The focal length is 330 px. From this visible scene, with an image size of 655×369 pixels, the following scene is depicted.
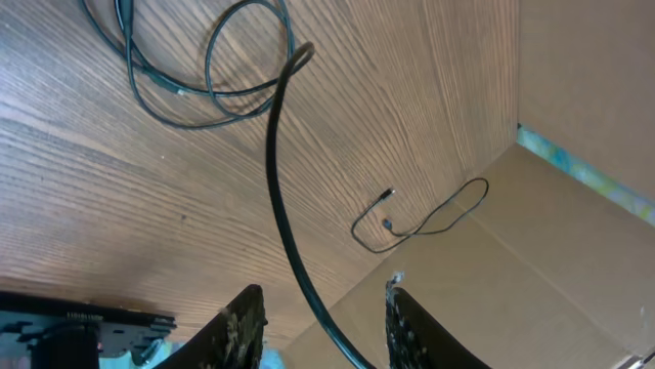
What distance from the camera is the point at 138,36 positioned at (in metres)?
0.283

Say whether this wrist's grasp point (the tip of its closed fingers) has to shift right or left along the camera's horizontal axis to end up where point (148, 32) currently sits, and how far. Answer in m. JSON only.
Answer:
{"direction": "left", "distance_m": 0.155}

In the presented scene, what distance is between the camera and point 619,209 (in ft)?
2.213

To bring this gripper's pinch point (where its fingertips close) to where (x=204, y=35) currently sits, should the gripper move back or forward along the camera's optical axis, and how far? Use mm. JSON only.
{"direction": "forward", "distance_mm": 214}

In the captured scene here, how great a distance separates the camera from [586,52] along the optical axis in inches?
19.28

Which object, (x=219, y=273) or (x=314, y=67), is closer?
(x=314, y=67)

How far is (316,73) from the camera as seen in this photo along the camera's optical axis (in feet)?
1.316

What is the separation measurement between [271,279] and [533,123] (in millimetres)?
648

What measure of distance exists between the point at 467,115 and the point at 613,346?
49.1cm

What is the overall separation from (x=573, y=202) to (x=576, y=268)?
0.144 metres

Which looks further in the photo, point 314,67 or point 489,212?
point 489,212

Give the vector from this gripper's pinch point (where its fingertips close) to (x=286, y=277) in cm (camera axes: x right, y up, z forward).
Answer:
(-8.2, -14.6, 55.2)

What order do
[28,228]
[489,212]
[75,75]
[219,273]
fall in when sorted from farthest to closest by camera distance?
1. [489,212]
2. [219,273]
3. [28,228]
4. [75,75]

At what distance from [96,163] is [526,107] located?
76.9cm

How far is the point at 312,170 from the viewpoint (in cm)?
50.3

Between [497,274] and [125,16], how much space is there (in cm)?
77.5

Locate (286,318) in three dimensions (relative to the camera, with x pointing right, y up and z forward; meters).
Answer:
(-0.097, -0.304, 0.757)

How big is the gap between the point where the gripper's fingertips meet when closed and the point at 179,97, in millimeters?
305

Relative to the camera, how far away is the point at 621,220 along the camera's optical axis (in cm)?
66.6

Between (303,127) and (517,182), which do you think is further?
(517,182)

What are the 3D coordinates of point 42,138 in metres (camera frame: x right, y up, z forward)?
(-0.254, 0.041, 0.292)

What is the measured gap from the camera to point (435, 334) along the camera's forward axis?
6.6cm

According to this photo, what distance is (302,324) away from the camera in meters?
0.821

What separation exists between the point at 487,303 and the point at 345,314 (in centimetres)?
33.0

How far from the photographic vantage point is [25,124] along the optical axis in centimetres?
27.9

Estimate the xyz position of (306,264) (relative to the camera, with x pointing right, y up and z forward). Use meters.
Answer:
(-0.044, -0.158, 0.660)

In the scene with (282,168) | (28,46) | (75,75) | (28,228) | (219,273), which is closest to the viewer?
(28,46)
